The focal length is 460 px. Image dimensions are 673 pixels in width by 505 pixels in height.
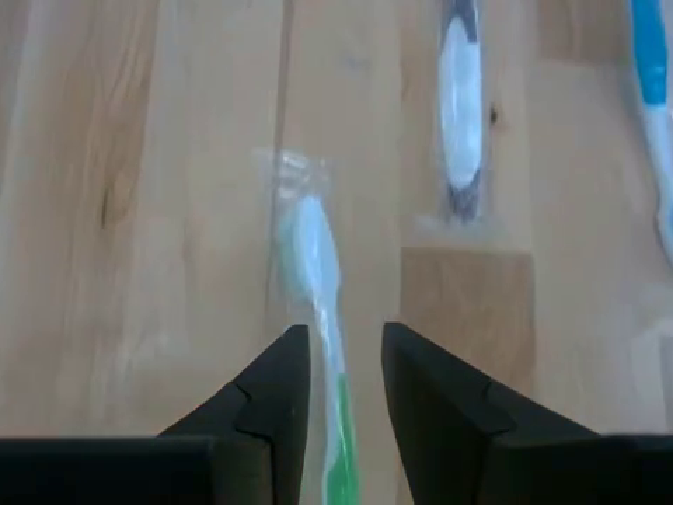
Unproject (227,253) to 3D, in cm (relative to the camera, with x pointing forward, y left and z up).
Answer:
(14.5, 3.5, 0.0)

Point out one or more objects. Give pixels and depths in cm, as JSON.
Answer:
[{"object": "wrapped green toothbrush", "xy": [317, 281], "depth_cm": 14.6}]

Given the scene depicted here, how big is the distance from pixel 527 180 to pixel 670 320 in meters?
0.068

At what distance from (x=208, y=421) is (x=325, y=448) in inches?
3.42

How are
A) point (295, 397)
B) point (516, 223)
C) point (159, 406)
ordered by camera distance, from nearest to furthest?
1. point (295, 397)
2. point (159, 406)
3. point (516, 223)

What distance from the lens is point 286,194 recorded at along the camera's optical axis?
0.495ft

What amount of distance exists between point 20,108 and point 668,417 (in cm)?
23.8

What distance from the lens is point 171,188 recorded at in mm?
146

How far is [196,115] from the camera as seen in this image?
152 millimetres

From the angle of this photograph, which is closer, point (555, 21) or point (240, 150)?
point (240, 150)

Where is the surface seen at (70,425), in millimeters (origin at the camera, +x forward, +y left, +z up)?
(130, 79, -52)

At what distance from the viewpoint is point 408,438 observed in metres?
0.088

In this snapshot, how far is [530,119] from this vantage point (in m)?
0.168

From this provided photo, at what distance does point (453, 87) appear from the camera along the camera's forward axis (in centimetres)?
15.7

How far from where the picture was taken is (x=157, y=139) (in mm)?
148

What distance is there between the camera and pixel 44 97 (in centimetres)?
14.6

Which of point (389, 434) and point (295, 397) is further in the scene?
point (389, 434)

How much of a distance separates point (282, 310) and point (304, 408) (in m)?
0.060
